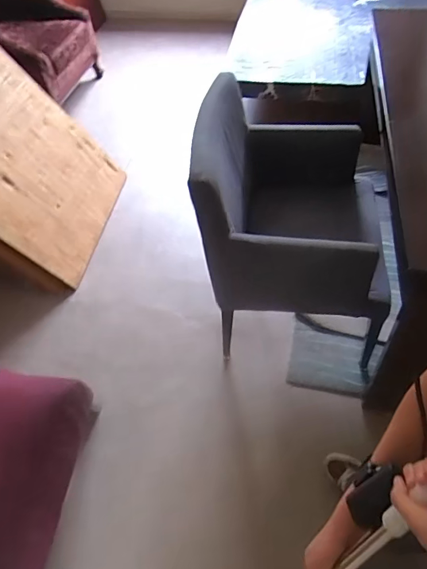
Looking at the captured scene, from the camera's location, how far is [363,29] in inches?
92.32

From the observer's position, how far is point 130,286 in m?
1.716

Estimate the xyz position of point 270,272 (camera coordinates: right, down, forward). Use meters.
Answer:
(0.158, -0.034, 1.135)

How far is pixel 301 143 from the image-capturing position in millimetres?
1329

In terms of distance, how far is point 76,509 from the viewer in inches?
50.23

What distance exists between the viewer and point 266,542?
4.498 ft

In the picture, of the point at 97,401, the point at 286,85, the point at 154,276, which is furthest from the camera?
the point at 286,85

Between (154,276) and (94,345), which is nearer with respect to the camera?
(94,345)

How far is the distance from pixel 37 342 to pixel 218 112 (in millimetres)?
1018

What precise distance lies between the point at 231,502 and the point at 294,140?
1.190 meters

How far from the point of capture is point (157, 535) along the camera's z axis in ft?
4.339

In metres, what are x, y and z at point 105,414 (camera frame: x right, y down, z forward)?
(-0.354, 0.431, 1.470)

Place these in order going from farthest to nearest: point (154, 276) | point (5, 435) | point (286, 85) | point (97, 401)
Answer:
point (286, 85) → point (154, 276) → point (97, 401) → point (5, 435)

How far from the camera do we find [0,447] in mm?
1073

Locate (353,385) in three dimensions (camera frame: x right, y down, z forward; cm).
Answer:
(48.3, 34.3, 143.6)

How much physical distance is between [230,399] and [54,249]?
0.930m

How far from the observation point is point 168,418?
146.7 cm

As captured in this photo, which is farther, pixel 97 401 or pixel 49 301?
pixel 49 301

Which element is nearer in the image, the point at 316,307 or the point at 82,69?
the point at 316,307

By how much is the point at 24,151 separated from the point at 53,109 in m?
0.277

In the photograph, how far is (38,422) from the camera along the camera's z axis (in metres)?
1.119

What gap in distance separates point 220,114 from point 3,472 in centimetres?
105.4

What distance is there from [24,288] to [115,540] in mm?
966
